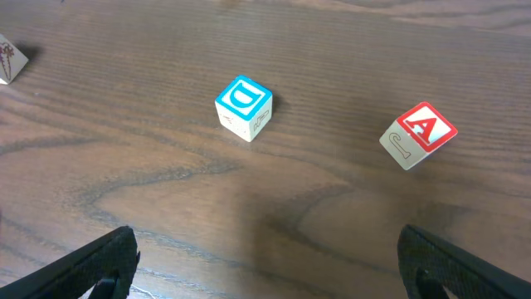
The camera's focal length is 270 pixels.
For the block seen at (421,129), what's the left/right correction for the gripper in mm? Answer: 101 millimeters to the right
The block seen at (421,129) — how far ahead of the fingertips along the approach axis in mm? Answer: approx. 91 millimeters
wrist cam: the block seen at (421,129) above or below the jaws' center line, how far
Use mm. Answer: 10 millimeters up
